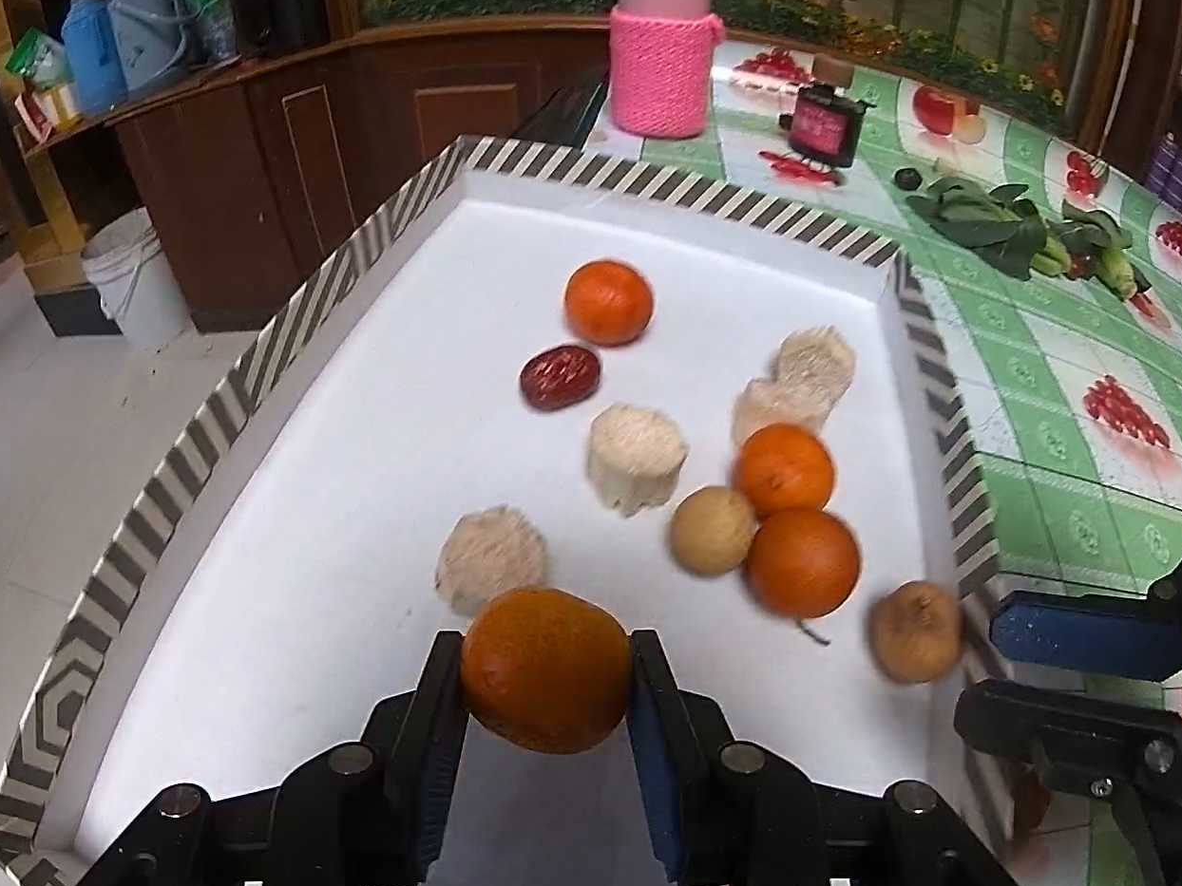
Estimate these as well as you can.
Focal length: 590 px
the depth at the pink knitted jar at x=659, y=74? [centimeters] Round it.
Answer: 33
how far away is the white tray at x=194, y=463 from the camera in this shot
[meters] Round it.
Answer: 0.14
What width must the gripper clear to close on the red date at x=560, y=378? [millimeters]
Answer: 20
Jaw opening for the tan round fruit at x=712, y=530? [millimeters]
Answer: 22
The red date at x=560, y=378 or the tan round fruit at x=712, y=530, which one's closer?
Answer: tan round fruit
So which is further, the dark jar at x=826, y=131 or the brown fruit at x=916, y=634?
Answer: dark jar
